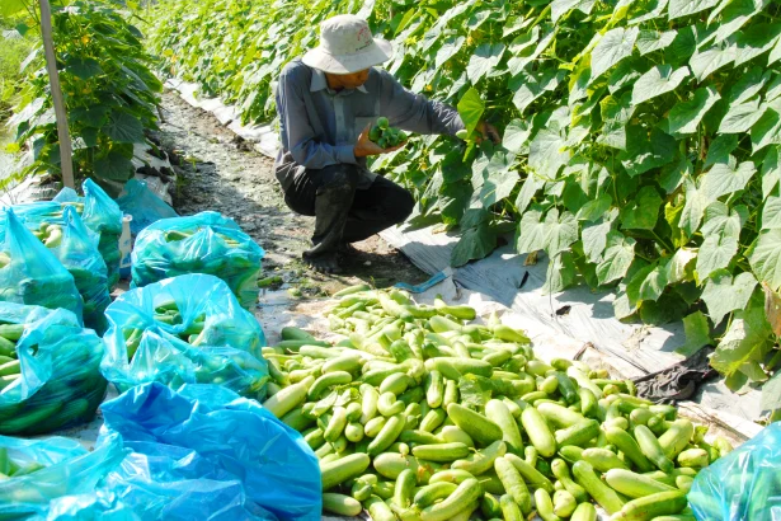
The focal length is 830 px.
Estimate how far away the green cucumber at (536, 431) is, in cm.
285.0
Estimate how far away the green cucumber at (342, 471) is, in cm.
270.3
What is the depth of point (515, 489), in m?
2.646
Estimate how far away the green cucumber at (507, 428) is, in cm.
289.1
